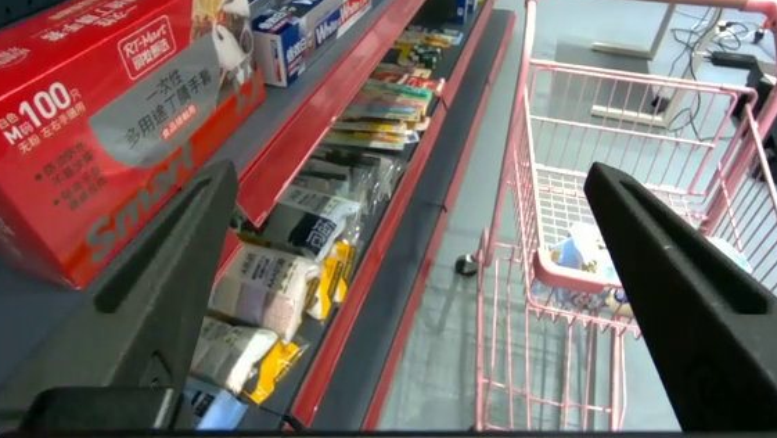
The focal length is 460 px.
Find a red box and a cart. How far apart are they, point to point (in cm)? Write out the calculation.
Red box: pixel (96, 99), depth ≈ 26.2 cm
Cart: pixel (551, 338), depth ≈ 126.3 cm
Offset in the image plane ≈ 77.7 cm
Depth offset = 126.3 − 26.2 = 100.1 cm
Straight-line distance = √(offset in the image plane² + depth offset²) = √(77.7² + 100.1²) = 126.7 cm
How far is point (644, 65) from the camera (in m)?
2.290
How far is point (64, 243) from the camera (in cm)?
26.7
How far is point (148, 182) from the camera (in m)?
0.314
